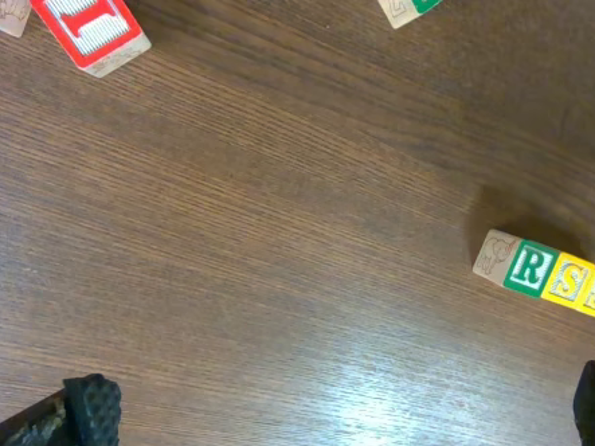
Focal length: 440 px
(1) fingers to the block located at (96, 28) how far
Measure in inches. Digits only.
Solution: 6.6
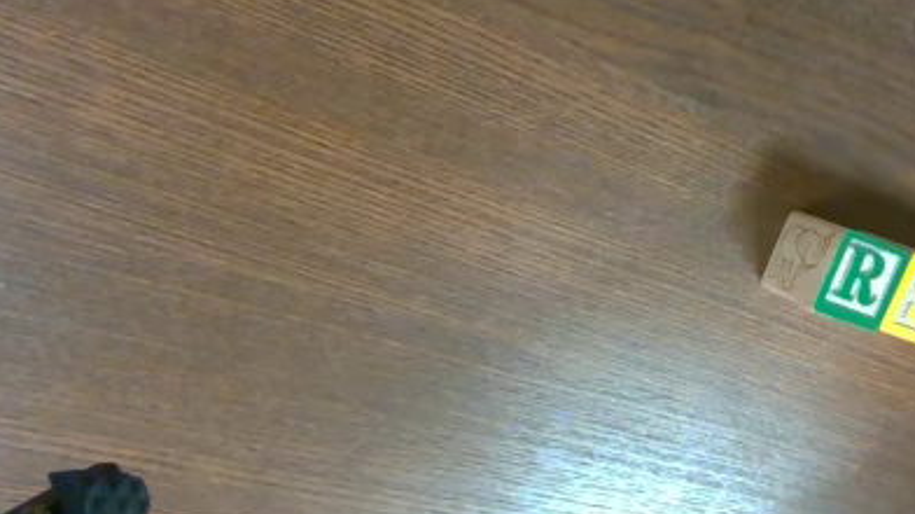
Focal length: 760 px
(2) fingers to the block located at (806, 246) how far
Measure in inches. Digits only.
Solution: 7.8
